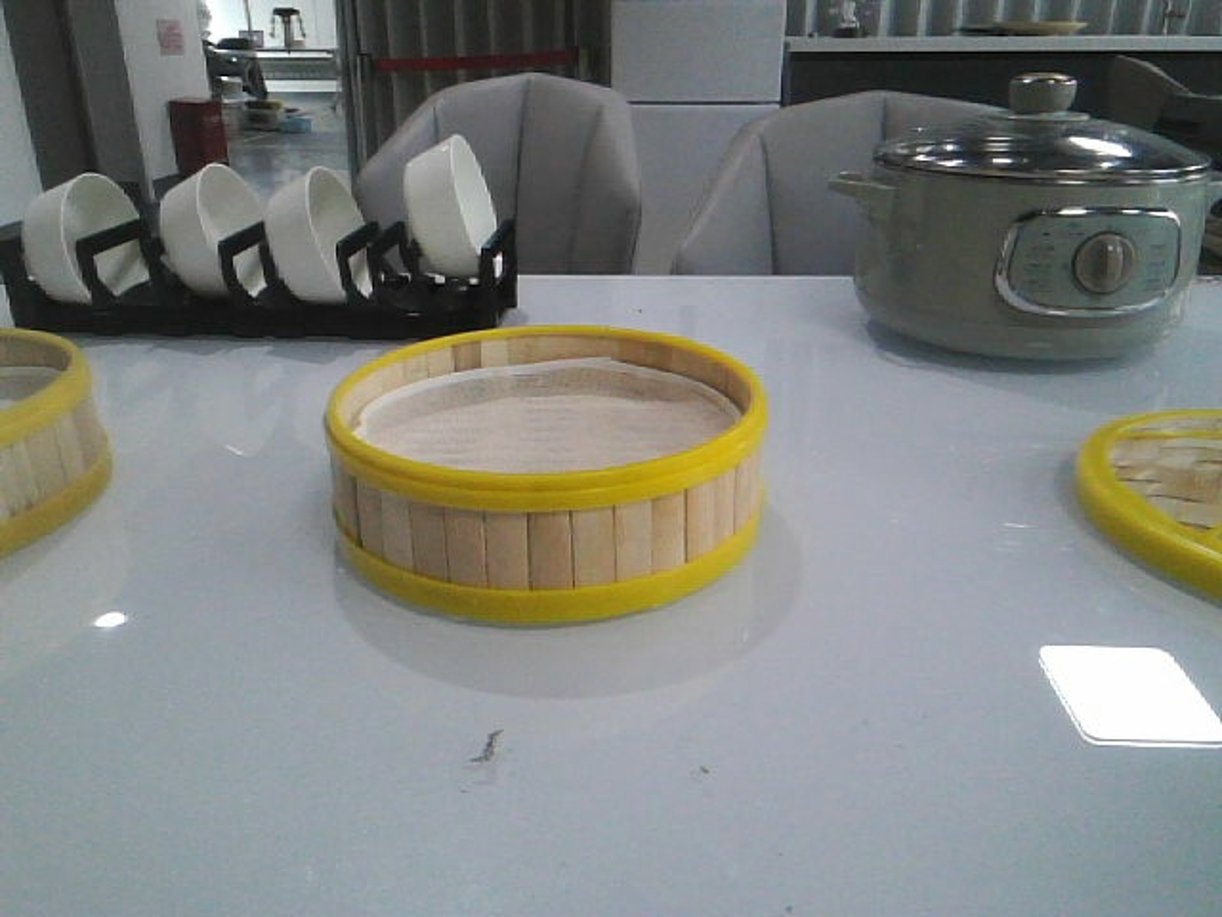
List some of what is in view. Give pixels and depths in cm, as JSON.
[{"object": "yellow woven bamboo steamer lid", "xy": [1154, 480], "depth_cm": 47.1}, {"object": "glass pot lid", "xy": [1043, 130], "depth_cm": 69.8}, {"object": "black dish rack", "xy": [380, 302], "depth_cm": 75.4}, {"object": "white steamer liner paper", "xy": [541, 415], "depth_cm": 54.6}, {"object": "green electric cooking pot", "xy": [1091, 264], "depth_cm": 62.4}]
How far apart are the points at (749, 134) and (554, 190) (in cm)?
50.5
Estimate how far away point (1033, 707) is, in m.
0.355
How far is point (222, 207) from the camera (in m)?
0.837
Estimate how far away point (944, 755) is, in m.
0.333
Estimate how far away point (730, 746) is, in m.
0.339
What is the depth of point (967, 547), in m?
0.468
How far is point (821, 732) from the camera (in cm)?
34.4
